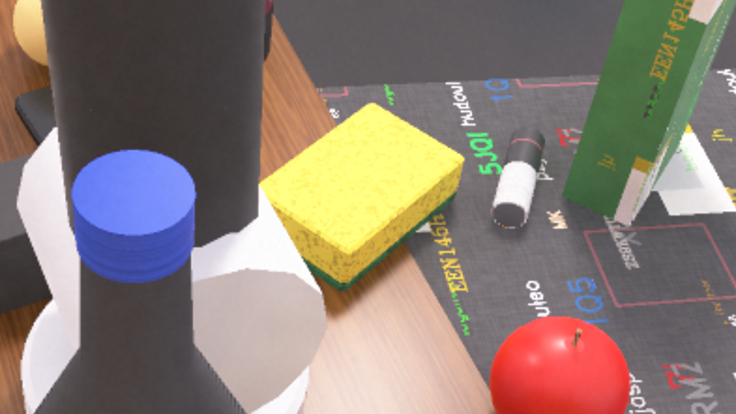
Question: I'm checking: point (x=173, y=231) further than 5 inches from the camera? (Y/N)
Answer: Y.

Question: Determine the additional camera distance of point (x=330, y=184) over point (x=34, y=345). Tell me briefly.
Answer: Point (x=330, y=184) sits 4.2 inches further back.

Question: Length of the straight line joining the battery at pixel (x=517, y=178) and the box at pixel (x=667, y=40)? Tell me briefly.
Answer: 4.8 inches or so.

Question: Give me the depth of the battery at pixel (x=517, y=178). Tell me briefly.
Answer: Approximately 29.7 inches.

